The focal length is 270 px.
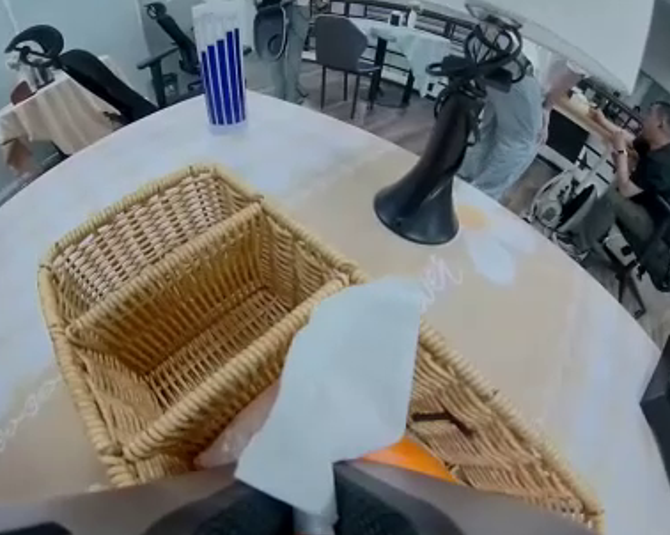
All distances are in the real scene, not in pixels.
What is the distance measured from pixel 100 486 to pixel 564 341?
0.424 metres

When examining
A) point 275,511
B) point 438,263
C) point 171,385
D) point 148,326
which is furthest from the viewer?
point 438,263

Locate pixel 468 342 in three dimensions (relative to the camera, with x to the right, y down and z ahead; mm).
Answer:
(115, 60, 209)

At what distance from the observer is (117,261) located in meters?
0.147

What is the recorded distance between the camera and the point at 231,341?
176 millimetres

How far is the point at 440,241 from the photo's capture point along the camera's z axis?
279mm

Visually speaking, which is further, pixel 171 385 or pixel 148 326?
pixel 171 385

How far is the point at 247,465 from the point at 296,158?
13.93 inches

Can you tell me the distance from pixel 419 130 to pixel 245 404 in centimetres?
270.0

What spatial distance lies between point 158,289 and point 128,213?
0.066 metres

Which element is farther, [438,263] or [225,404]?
[438,263]

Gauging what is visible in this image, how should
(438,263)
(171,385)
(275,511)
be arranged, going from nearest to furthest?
(275,511), (171,385), (438,263)

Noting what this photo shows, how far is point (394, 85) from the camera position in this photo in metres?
2.858

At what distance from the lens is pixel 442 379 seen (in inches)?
4.27

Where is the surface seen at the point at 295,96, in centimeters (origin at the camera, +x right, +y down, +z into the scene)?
(-36.2, -168.9, 248.5)

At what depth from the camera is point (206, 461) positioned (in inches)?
4.01

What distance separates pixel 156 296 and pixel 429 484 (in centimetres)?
14.6

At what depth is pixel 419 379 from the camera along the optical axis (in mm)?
116

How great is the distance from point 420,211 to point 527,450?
0.738ft

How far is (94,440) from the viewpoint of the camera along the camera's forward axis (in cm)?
6.2

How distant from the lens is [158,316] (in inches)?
5.12

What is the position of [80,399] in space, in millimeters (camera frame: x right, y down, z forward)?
(-100, 47, 70)

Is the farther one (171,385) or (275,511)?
(171,385)
